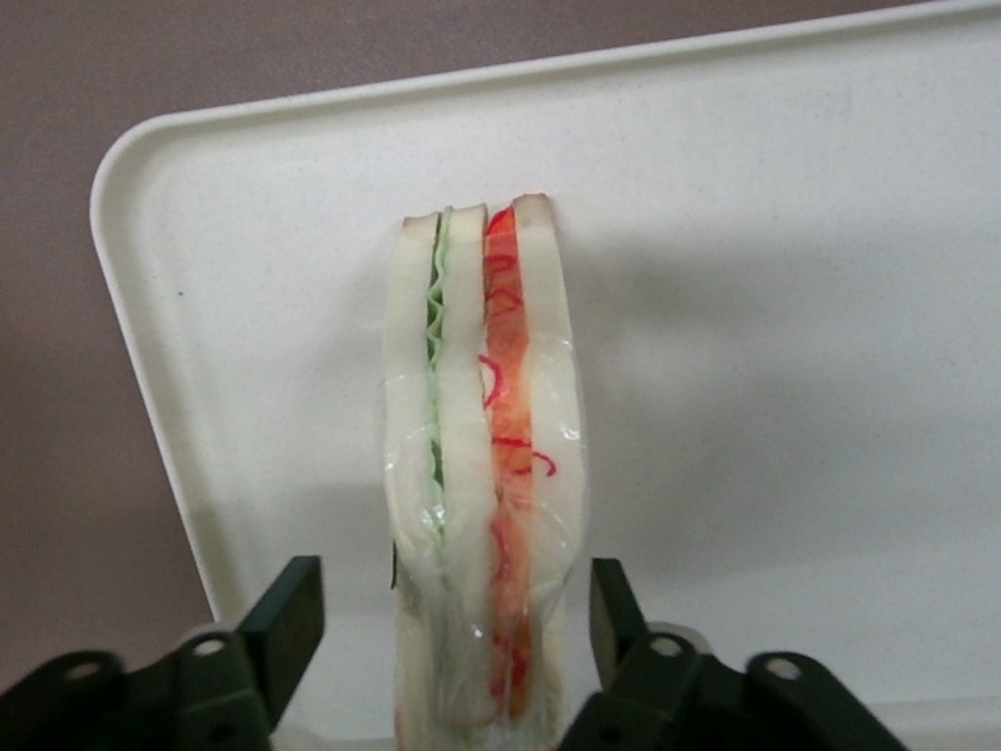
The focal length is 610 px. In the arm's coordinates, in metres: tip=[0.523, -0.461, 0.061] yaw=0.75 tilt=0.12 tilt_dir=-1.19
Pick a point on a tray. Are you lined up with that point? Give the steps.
Tray: at (776, 194)
Spot straight below the gripper: (459, 577)
Offset right in the image: about 0.096 m
Offset up in the image: about 0.100 m
Image right, in the arm's axes = (cos(yaw), sin(yaw)) = (cos(0.75), sin(0.75)) = (0.732, 0.682)
Image up, in the arm's axes = (-sin(yaw), cos(yaw)) = (-0.682, 0.732)
Move = offset right * image right + offset up * image up = 0.096 * (0.732, 0.682) + 0.100 * (-0.682, 0.732) = (0.002, 0.139) m
New position = tip + move = (0.523, -0.461) + (0.002, 0.139) = (0.525, -0.322) m
Distance to move = sqrt(0.002^2 + 0.139^2) = 0.139 m
Lined up (within 0.02 m)? 0.139 >= 0.02, so no
